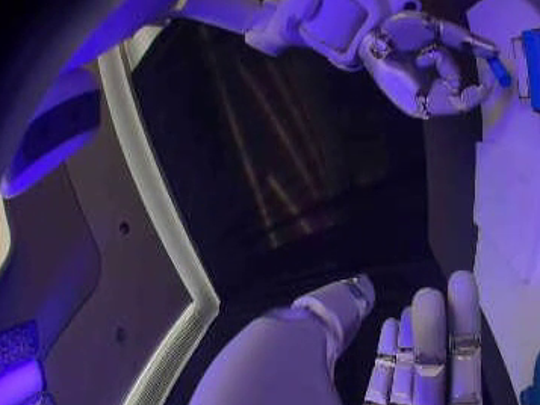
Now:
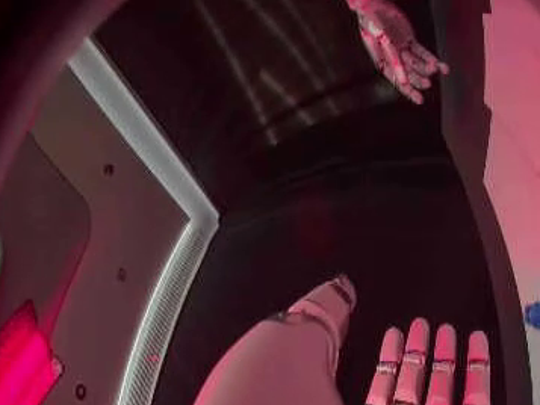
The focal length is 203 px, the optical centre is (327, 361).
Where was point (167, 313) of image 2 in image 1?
[158, 387]
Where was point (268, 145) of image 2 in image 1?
[270, 247]
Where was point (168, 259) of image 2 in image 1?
[167, 333]
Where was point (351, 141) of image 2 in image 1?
[348, 250]
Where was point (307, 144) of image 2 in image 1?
[308, 249]
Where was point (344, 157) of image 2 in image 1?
[340, 265]
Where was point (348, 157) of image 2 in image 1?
[344, 265]
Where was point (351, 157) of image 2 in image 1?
[347, 265]
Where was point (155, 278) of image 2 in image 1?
[151, 349]
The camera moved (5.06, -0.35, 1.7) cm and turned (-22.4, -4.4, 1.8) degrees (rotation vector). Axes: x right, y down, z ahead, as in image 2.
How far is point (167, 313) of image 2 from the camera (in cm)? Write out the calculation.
In image 1: (158, 387)
Lens distortion: too large to triangulate
Depth ≈ 120.6 cm
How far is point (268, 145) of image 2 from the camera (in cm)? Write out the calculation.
In image 1: (270, 247)
Lens distortion: too large to triangulate
Depth ≈ 95.7 cm
